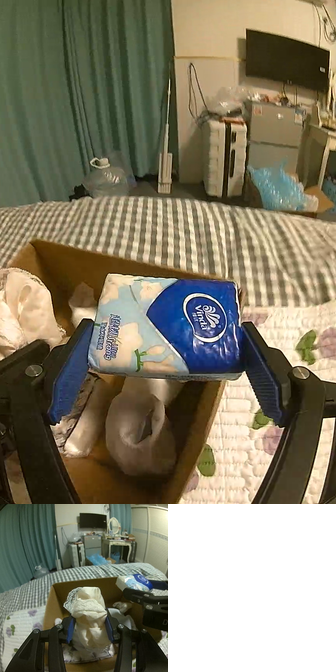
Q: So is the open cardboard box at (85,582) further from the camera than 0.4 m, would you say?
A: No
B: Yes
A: A
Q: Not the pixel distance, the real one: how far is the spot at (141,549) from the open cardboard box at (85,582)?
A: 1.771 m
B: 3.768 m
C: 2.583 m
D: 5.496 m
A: C
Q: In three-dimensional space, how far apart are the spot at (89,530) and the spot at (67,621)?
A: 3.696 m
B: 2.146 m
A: B
